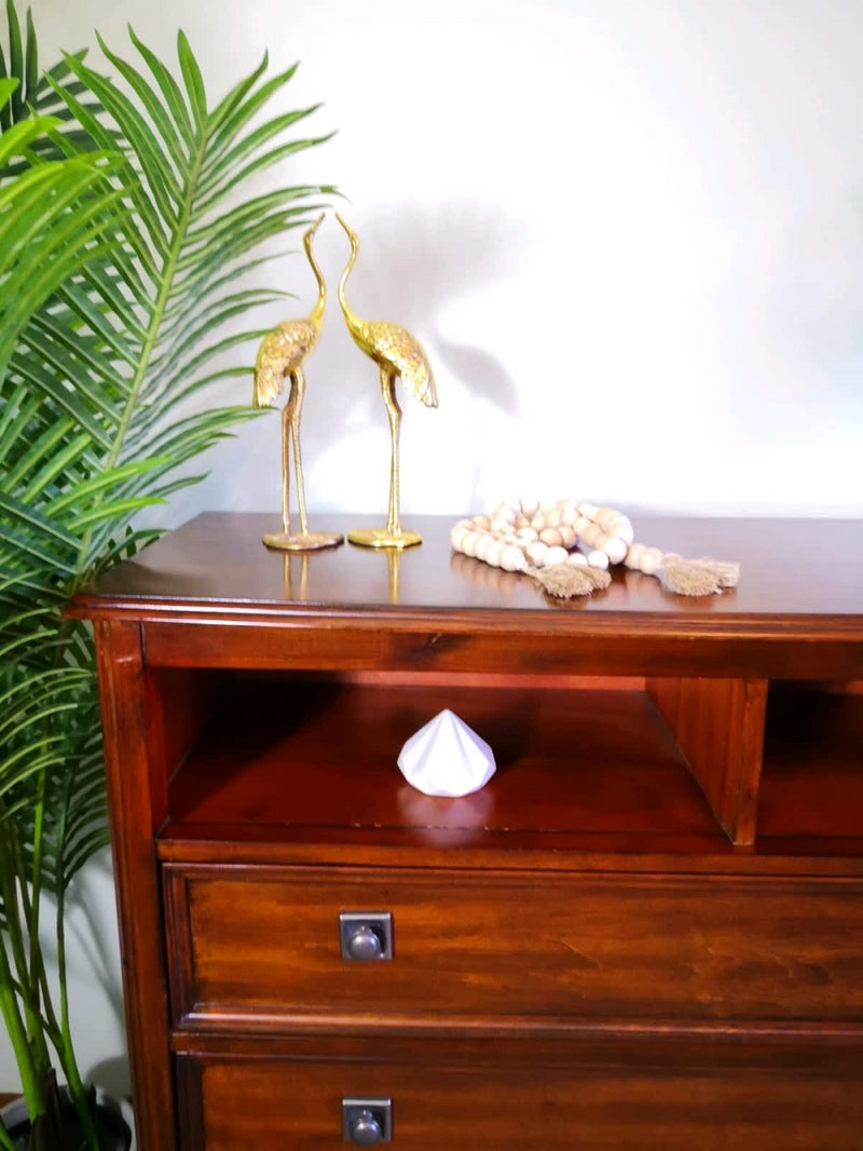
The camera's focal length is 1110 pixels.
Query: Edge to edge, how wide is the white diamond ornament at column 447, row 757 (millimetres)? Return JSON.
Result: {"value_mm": 93}
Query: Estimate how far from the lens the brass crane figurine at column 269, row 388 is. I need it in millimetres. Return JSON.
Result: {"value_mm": 1096}
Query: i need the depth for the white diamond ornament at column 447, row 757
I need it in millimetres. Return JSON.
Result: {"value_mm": 1096}
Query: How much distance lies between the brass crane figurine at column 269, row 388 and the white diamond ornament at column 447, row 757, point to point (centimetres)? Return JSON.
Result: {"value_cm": 40.4}
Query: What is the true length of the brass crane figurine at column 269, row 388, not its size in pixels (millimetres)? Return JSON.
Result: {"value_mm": 332}
